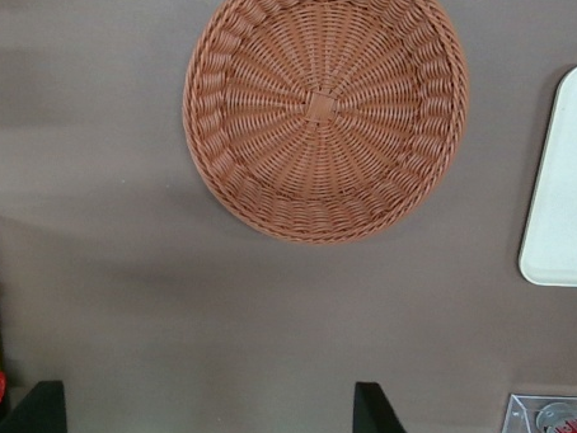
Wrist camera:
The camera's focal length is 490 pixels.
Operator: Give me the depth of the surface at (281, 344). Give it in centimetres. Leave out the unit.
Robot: 65.0
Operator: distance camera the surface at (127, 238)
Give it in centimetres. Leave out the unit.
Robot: 59.6
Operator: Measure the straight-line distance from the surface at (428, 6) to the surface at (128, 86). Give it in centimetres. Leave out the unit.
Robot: 32.4
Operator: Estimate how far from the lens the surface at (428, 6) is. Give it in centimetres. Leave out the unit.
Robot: 49.2
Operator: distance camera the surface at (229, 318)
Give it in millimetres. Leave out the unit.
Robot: 635
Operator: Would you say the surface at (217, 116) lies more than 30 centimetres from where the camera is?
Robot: Yes
